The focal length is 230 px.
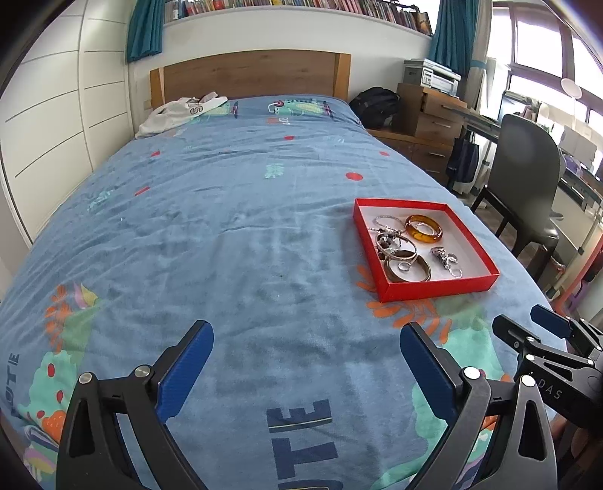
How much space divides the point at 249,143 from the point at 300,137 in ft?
0.662

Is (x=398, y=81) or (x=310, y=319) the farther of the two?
(x=398, y=81)

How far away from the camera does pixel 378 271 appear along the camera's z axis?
0.286 metres

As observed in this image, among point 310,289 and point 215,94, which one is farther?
point 215,94

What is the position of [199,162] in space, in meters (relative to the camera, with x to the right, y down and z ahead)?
(-0.311, -0.274, 0.587)

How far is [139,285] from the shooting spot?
27.0 cm

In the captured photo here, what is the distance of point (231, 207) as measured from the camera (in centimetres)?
41.0

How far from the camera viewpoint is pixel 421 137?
1435mm

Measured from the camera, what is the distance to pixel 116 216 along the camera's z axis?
0.387 meters

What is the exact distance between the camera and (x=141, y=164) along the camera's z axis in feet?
2.039

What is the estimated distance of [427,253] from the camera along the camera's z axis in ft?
1.148

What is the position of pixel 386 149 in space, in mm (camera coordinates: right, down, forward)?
(327, -441, 840)

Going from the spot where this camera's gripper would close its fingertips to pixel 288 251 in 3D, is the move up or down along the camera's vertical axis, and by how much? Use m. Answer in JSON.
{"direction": "up", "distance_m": 0.041}

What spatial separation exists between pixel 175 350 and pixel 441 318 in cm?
29.1

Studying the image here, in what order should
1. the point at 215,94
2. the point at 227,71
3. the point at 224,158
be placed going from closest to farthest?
the point at 224,158, the point at 215,94, the point at 227,71

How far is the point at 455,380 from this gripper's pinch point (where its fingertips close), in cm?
8.8

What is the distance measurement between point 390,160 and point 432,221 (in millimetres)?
393

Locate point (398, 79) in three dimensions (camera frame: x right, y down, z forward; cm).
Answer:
(77.1, -148.8, 141.3)

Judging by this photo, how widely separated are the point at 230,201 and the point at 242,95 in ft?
4.790

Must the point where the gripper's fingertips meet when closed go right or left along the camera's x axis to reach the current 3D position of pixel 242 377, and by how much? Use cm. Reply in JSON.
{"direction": "left", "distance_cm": 6.3}

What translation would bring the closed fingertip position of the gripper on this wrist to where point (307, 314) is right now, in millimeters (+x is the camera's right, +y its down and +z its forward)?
(1, 30, 125)

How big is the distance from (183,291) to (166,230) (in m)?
0.153

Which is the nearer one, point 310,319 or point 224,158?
point 310,319

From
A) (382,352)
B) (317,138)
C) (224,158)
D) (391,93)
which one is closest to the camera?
(382,352)

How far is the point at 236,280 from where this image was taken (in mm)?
287

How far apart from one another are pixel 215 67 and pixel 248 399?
190.9cm

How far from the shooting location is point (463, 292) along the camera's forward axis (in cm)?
27.8
